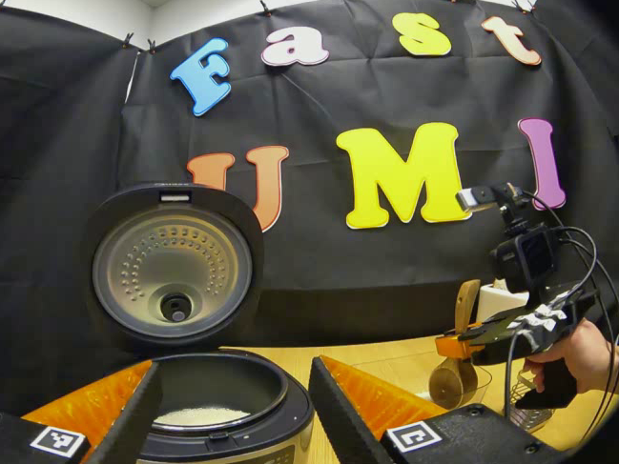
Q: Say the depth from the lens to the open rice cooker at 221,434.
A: 17.3 cm.
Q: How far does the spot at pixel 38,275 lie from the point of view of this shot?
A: 57.4 cm.
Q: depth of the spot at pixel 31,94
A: 52.1 cm.
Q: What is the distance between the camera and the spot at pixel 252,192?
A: 79.7 cm.
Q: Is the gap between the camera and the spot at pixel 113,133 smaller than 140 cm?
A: Yes.
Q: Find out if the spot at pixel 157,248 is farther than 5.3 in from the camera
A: Yes.
